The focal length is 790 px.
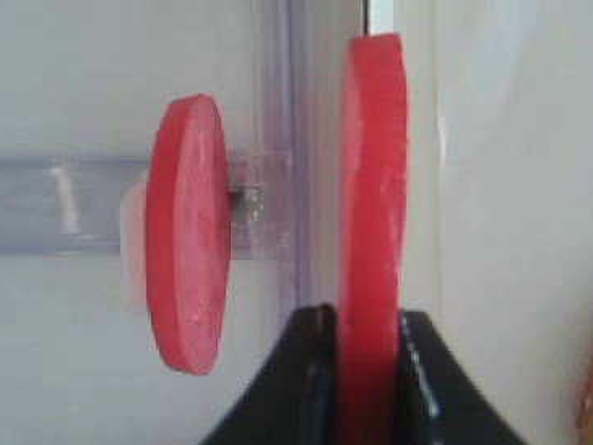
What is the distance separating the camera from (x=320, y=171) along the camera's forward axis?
273 mm

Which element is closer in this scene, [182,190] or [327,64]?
[182,190]

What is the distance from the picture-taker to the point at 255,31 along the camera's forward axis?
0.26 metres

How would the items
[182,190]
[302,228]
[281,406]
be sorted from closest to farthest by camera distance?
[281,406], [182,190], [302,228]

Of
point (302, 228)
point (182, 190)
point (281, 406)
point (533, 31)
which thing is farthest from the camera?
point (302, 228)

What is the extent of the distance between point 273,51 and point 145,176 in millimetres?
62

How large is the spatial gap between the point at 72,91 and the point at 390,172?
0.20 meters

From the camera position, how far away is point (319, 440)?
0.09 metres

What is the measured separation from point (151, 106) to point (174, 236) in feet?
0.30

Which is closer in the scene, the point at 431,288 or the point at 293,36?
the point at 293,36

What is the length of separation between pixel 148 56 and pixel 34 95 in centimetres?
4.1

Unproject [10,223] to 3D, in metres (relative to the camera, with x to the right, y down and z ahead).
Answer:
(-0.099, 0.000, 0.287)

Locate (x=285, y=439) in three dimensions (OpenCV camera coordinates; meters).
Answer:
(-0.001, 0.022, 0.083)

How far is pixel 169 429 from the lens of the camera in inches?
12.08

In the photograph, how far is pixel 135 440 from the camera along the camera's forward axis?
0.31m

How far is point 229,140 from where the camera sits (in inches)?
10.75

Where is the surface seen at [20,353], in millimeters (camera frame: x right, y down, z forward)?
(-99, 46, 301)

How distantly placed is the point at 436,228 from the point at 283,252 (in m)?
0.06

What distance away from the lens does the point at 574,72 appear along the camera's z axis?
257 millimetres

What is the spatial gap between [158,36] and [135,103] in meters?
0.02

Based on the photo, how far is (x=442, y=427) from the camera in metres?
0.08

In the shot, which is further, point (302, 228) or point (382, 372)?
point (302, 228)

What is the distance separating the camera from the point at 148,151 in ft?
0.90
